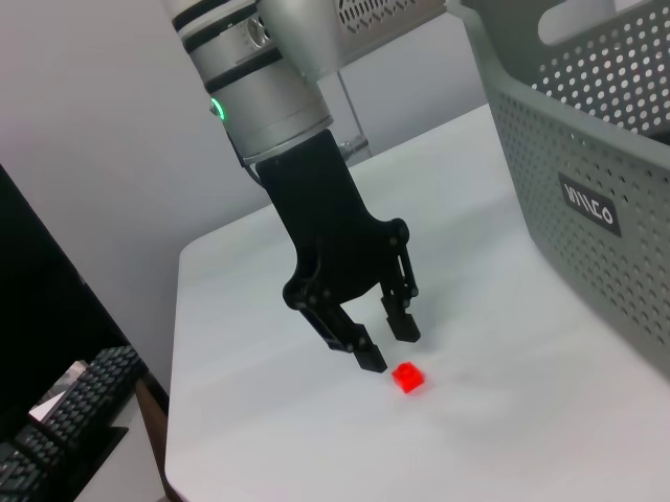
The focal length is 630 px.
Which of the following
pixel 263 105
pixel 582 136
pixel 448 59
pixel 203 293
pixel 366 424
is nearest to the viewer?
pixel 582 136

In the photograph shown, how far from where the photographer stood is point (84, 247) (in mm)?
803

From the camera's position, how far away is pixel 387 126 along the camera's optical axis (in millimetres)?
849

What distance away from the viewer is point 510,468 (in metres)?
0.356

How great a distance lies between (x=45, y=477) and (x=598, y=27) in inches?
31.98

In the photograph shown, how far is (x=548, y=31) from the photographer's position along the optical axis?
832mm

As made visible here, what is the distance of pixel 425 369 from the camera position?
44.8 cm

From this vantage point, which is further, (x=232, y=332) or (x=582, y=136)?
(x=232, y=332)

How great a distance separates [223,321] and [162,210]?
0.830 feet

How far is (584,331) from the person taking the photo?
0.421 m

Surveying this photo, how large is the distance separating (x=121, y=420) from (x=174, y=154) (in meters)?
0.410

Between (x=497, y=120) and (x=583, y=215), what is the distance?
0.121 m

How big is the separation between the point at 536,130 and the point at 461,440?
0.623 ft

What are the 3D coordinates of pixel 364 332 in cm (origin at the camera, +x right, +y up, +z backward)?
(1.5, -5.1, -41.4)

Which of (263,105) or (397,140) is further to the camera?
(397,140)

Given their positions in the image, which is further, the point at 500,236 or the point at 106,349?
the point at 106,349

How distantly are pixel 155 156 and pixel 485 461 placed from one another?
564mm

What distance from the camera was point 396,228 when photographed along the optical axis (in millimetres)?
399

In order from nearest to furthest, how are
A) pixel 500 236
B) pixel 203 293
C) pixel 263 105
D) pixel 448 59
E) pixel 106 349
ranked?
1. pixel 263 105
2. pixel 500 236
3. pixel 203 293
4. pixel 448 59
5. pixel 106 349

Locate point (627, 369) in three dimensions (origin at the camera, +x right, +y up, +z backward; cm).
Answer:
(17.0, -6.9, -38.1)

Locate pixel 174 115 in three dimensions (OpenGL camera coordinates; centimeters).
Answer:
(-19.9, 16.4, -75.8)

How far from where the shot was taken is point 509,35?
18.74 inches

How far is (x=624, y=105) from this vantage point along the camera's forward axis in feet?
1.716
